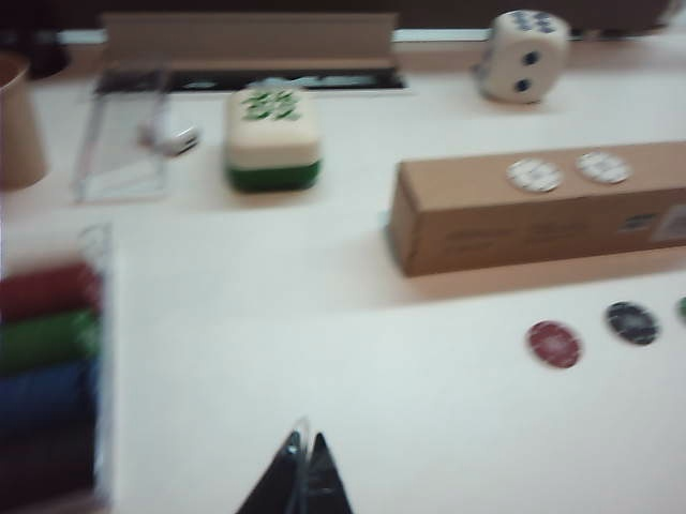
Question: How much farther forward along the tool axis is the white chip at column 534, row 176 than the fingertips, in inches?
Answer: 11.8 inches.

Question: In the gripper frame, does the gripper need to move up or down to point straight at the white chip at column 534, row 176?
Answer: Down.

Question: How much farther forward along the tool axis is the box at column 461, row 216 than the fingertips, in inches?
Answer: 10.4 inches.

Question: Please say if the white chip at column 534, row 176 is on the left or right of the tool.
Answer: Right.

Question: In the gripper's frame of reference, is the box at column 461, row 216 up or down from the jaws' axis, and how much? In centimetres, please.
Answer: Down by 6.7 centimetres.

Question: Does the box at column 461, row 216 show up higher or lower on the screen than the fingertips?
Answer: Higher.

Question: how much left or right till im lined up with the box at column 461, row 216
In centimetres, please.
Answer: Right by 8.7 centimetres.

